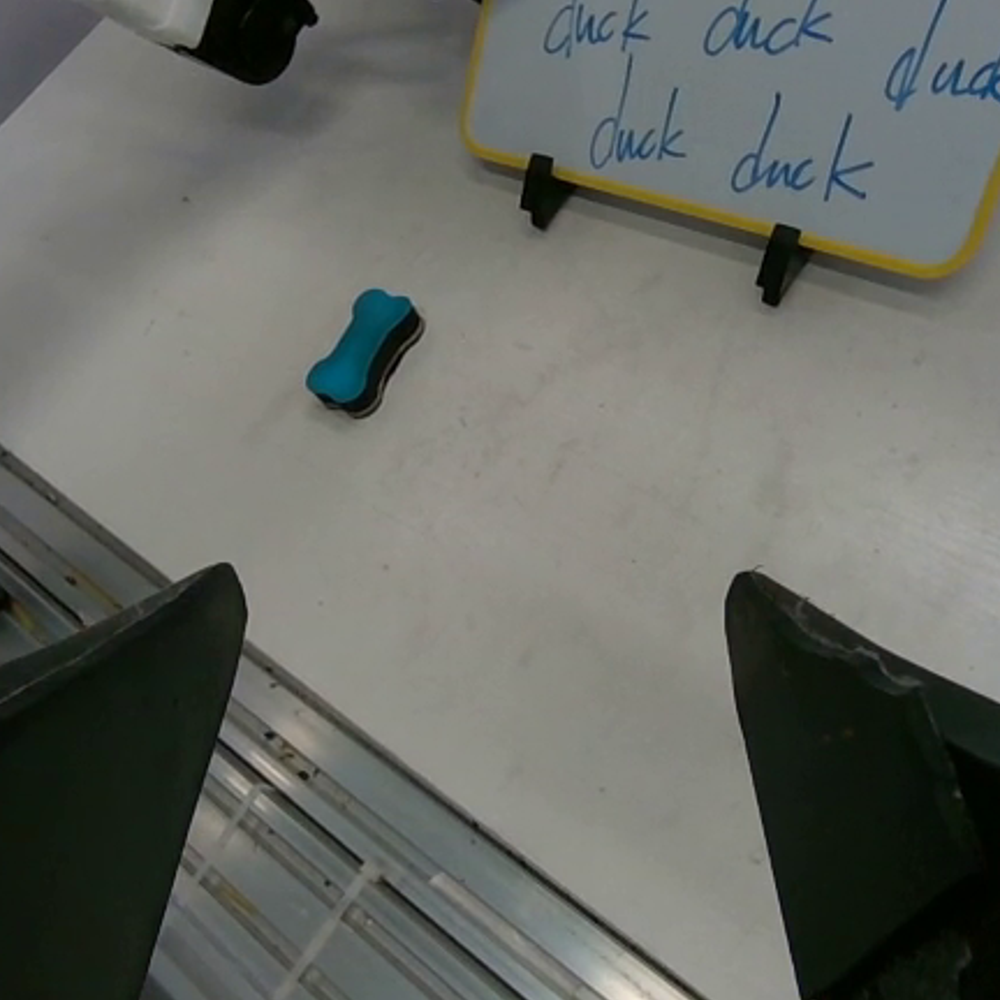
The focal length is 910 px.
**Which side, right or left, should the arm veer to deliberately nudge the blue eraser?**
left

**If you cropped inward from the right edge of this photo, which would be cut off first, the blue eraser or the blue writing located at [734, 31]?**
the blue writing

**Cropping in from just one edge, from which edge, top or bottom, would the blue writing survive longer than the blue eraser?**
bottom

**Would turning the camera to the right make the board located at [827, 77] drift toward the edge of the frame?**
no

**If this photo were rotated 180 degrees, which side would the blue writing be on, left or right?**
left

